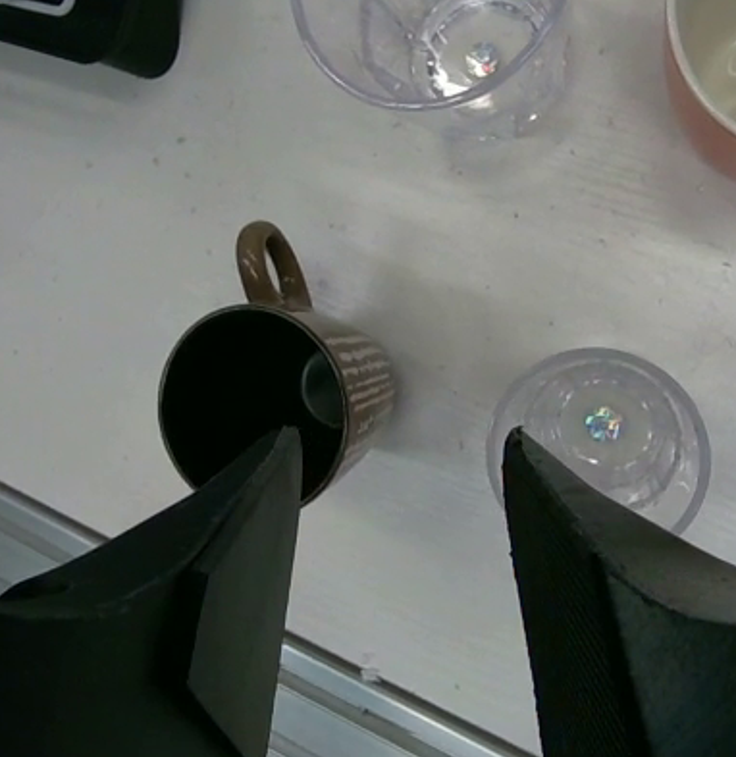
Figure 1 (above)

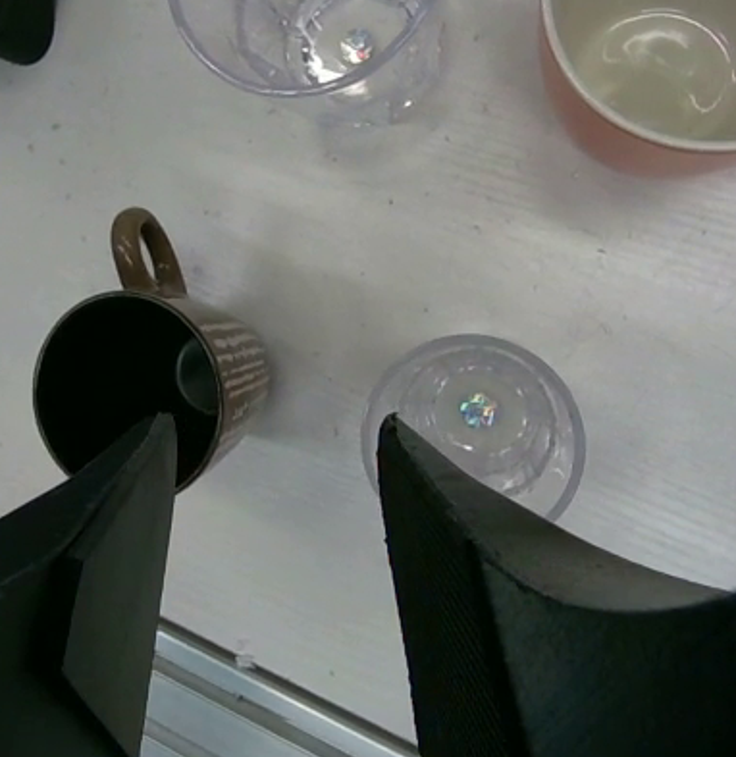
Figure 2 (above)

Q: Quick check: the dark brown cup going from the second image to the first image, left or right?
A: Right
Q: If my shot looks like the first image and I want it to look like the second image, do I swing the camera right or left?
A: Right
